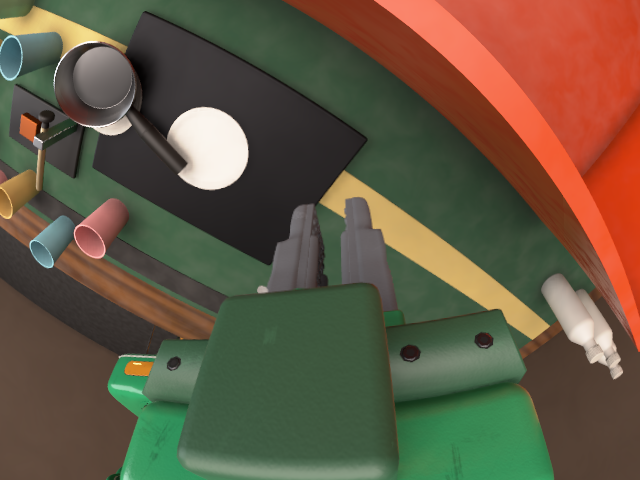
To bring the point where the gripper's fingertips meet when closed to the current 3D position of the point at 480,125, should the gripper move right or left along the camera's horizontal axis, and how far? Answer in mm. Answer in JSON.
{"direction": "right", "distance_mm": 83}

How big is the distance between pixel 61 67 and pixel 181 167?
205 mm

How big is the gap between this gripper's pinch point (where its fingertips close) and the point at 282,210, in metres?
0.26

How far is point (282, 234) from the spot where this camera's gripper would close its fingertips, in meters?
0.28

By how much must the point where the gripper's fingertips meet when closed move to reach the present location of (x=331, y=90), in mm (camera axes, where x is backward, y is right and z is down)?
(-168, 6, -162)

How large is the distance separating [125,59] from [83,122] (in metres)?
0.09

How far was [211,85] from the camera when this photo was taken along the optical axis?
0.31 meters

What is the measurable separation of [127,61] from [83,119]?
3.97 inches

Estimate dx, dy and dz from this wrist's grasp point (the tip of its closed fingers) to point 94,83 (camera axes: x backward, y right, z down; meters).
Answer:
(-0.120, -0.285, -0.185)

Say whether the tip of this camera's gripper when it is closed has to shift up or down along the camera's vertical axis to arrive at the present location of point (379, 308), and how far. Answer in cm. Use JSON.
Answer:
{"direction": "down", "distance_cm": 2.0}

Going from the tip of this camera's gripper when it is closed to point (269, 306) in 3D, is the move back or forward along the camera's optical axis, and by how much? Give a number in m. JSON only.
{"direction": "back", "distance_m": 0.103}

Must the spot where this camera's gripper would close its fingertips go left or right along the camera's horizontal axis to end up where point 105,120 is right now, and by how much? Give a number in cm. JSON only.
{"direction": "left", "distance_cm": 27.3}

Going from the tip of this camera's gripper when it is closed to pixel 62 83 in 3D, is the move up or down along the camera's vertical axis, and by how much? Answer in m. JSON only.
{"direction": "up", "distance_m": 0.179}

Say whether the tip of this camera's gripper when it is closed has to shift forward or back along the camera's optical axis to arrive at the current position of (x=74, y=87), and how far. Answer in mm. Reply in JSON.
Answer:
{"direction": "forward", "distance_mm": 112}

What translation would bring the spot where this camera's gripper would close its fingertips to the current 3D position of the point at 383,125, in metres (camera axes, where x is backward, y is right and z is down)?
(-0.191, 0.069, -0.129)

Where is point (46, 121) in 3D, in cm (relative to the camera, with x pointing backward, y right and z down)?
(-26.0, -34.0, -14.7)

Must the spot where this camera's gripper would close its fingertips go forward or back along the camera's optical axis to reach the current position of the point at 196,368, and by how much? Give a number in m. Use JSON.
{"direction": "back", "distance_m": 0.087}

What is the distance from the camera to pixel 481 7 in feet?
0.80

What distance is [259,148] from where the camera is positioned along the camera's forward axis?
1.177 feet

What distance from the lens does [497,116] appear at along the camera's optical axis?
0.304 ft
